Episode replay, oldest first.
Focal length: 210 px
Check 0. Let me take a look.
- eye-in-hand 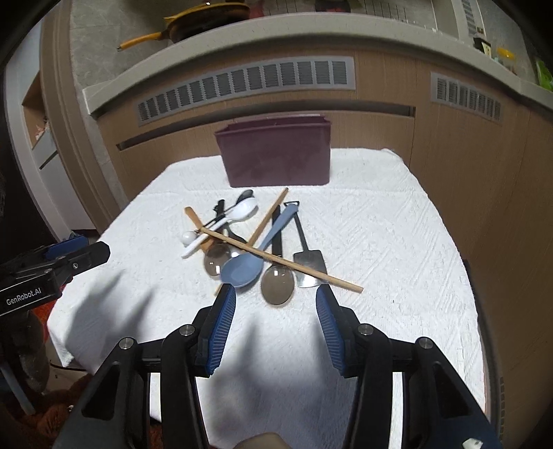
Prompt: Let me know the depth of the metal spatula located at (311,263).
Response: 218 millimetres.

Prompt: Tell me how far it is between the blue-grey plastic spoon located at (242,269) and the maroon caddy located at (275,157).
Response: 194 millimetres.

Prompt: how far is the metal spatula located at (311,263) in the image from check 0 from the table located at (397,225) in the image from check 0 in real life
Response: 135 millimetres.

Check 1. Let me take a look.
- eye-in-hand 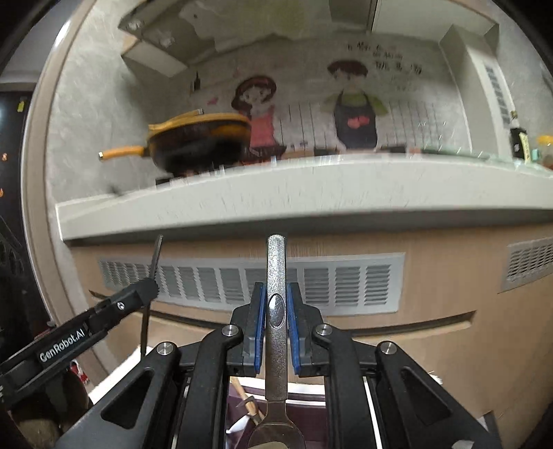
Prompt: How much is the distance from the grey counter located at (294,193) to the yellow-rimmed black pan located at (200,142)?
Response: 349 millimetres.

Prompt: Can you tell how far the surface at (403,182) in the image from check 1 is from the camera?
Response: 180 millimetres.

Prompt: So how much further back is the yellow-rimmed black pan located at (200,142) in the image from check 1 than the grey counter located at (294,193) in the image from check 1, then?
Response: 233 millimetres.

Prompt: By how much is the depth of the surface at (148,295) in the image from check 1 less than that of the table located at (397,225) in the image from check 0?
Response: 108 millimetres.

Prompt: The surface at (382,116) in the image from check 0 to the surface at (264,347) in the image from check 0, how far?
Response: 504 millimetres.

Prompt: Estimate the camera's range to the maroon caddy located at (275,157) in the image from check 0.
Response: 322 millimetres.

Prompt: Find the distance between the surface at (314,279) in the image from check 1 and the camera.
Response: 251 millimetres.

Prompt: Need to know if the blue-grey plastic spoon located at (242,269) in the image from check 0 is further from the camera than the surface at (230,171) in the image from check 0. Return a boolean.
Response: False

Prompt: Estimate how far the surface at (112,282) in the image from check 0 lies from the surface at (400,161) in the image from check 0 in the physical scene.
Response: 568 millimetres.

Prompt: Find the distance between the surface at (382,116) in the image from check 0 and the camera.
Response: 394 millimetres.

